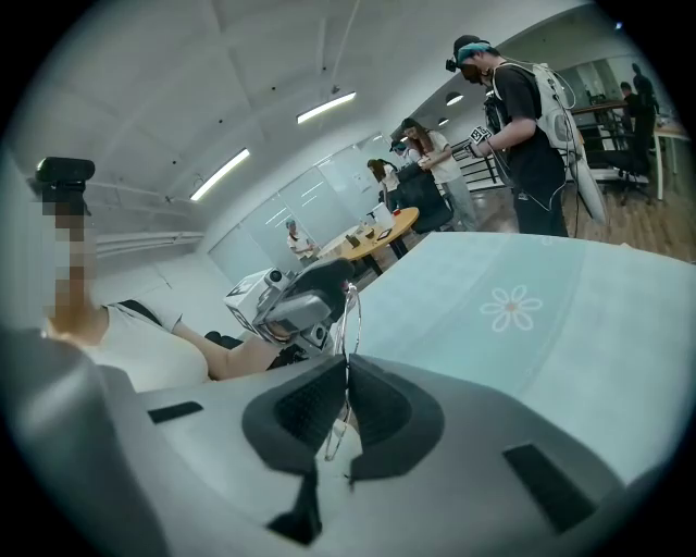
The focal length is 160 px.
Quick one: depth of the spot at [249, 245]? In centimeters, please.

Estimated at 345.0 centimeters.

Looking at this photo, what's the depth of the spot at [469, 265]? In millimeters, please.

502 millimeters.

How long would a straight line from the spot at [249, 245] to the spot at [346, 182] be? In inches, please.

Close to 105.6 inches.

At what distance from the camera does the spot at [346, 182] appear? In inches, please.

Roughly 138.3 inches.

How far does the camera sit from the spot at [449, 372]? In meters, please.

Around 0.301 meters.

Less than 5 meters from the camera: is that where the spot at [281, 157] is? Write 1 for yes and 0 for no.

1

